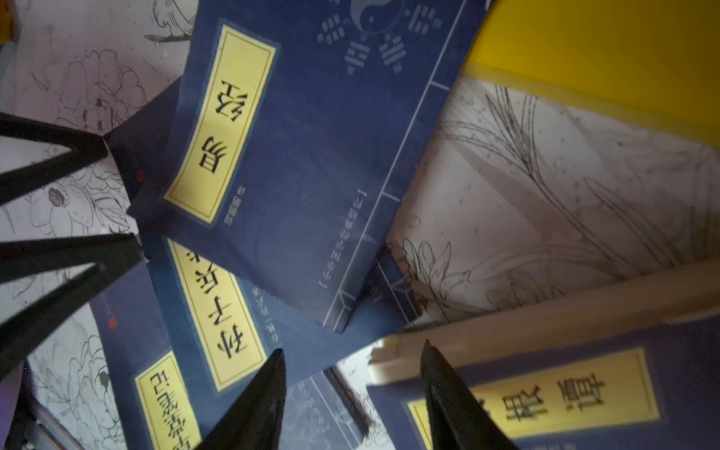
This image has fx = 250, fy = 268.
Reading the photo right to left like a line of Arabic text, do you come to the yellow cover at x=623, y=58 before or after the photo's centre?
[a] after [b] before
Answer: [b] before
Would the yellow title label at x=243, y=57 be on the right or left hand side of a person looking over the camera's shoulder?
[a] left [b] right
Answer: [a] left
